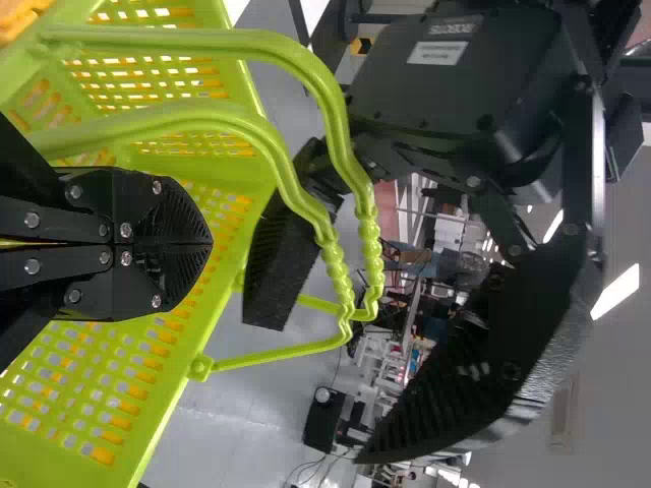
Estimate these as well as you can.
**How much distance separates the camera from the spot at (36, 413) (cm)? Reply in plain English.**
That's 32.6 centimetres.

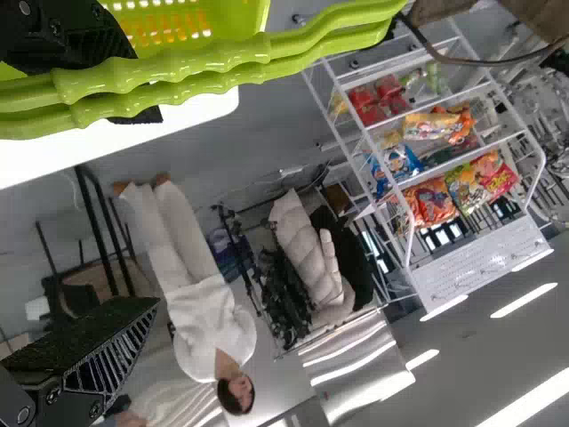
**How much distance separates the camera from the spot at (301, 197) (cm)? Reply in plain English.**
That's 402.0 centimetres.

